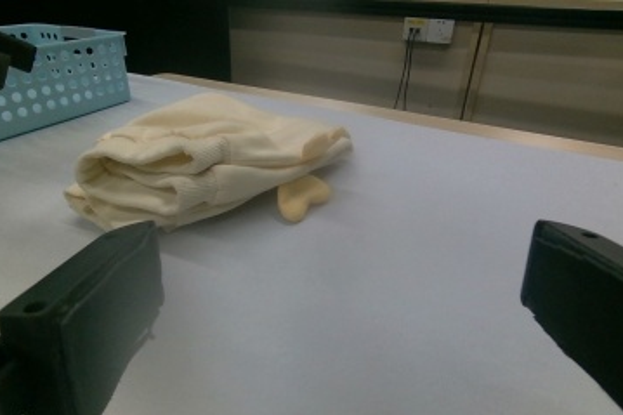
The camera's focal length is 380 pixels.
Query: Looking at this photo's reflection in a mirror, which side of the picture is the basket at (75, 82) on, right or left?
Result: Right
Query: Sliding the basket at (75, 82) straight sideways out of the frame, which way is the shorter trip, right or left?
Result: Left
